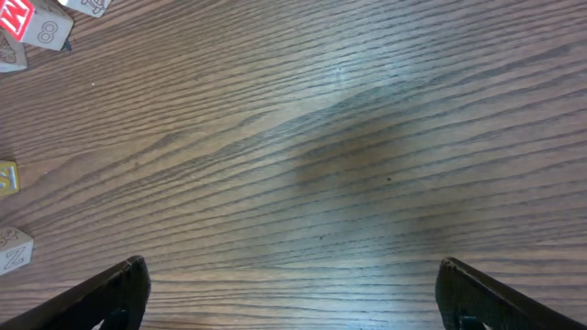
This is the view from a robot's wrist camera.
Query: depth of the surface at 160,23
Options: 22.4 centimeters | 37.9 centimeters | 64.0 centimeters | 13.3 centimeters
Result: 22.4 centimeters
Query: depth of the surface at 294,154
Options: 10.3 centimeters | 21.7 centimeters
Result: 21.7 centimeters
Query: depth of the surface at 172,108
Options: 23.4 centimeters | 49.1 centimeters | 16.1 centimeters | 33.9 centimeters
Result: 23.4 centimeters
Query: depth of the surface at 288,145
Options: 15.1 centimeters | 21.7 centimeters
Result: 21.7 centimeters
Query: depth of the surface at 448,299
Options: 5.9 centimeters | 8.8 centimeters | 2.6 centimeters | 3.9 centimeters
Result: 8.8 centimeters
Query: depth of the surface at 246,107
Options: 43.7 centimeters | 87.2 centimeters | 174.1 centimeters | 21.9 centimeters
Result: 21.9 centimeters
